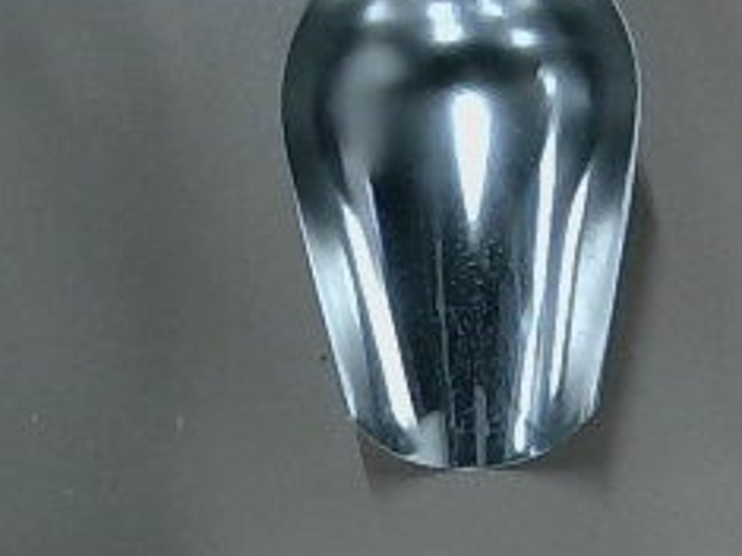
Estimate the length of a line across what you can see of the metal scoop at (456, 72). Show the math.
Physical span ≈ 9.4 cm
Edges: (285, 72), (636, 72)
Apparent span = 636 - 285 = 351 px
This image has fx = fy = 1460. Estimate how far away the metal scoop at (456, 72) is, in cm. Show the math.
Distance = focal length * physical span / apparent span = 1460 * 9.4 / 351 = 39.1 cm
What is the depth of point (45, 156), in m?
0.439
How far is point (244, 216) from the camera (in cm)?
43.2
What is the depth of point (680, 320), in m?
0.419
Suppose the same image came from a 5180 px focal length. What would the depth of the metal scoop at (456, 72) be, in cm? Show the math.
Distance = focal length * physical span / apparent span = 5180 * 9.4 / 351 = 138.7 cm
